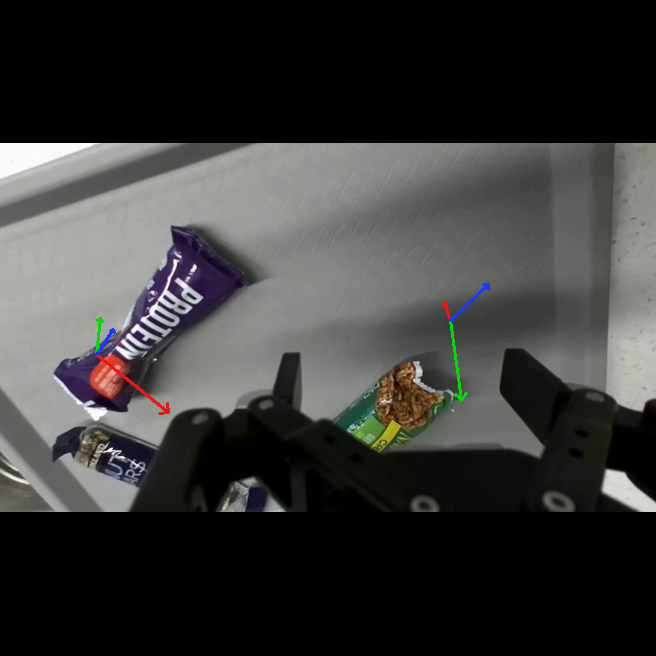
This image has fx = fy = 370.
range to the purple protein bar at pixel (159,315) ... 20.5 cm
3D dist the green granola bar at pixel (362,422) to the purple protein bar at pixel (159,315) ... 13.6 cm
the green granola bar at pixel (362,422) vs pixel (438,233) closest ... Pixel (438,233)
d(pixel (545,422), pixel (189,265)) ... 17.7 cm
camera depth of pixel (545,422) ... 12.7 cm
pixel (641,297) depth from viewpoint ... 21.7 cm
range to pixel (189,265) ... 20.0 cm
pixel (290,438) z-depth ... 9.3 cm
